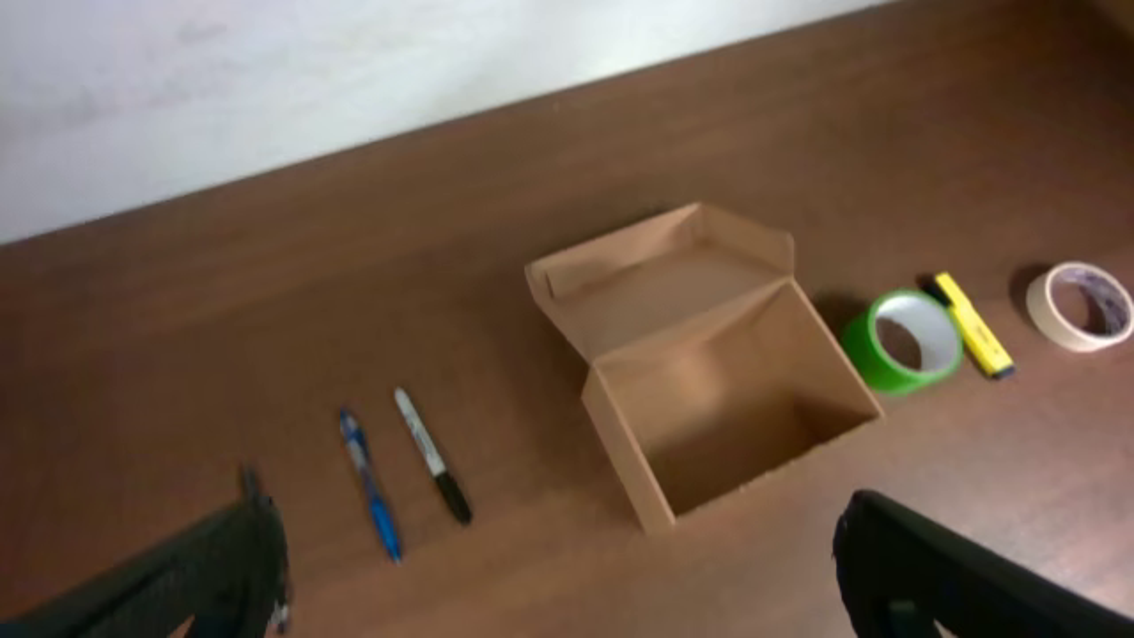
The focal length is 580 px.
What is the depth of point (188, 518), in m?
0.483
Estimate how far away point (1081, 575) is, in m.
0.504
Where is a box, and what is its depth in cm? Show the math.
Pixel: (722, 389)
Edges: (634, 225), (765, 473)
Apparent size = √((765 - 634)² + (473 - 225)²) = 280 px
Physical size ≈ 26.3 cm
Distance from the camera = focal length · physical size / apparent size = 580 · 26.3 / 280 = 54.5 cm
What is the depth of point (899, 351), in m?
0.578
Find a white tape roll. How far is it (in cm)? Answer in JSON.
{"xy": [1076, 273], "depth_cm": 60.6}
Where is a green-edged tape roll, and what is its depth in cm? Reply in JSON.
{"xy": [908, 307], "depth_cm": 56.2}
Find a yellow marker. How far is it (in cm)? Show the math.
Pixel: (943, 289)
Edges: (933, 277), (1005, 376)
Apparent size = √((1005 - 933)² + (376 - 277)²) = 122 px
Physical size ≈ 11.7 cm
Distance from the camera = focal length · physical size / apparent size = 580 · 11.7 / 122 = 55.6 cm
